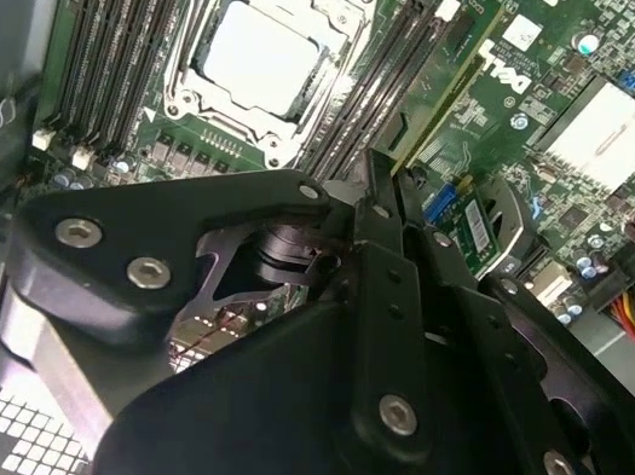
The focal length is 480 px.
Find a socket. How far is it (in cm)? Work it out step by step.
Location: (266, 46)
Endpoints: (187, 9), (338, 85)
Apparent size = sqrt((338 - 187)^2 + (85 - 9)^2) = 169 px
Real size: about 7.4 cm
Distance = focal length * real size / apparent size = 480 * 7.4 / 169 = 21.0 cm
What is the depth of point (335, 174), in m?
0.252
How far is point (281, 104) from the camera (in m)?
0.227
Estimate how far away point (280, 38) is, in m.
0.210
